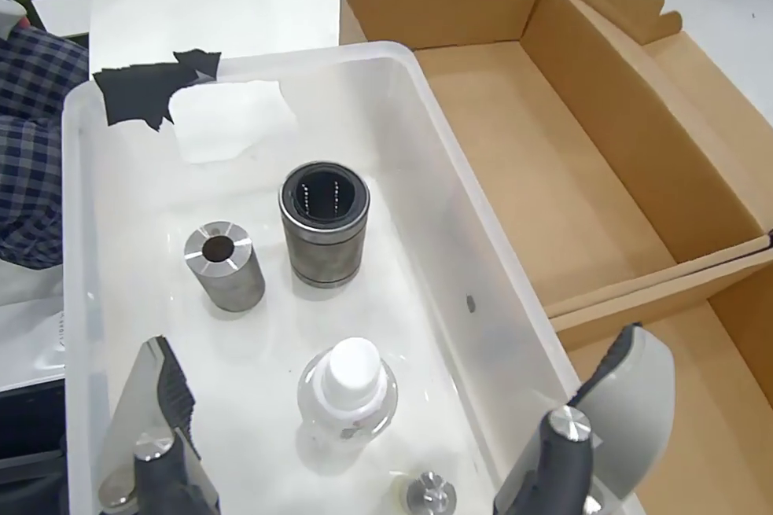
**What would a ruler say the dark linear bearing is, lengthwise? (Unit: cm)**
8.0 centimeters

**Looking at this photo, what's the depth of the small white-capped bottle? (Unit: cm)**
11.3 centimeters

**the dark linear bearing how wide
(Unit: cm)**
4.6 centimeters

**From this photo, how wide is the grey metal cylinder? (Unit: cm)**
3.7 centimeters

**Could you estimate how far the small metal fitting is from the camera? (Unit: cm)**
21.9 centimeters

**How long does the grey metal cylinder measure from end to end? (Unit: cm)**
5.8 centimeters

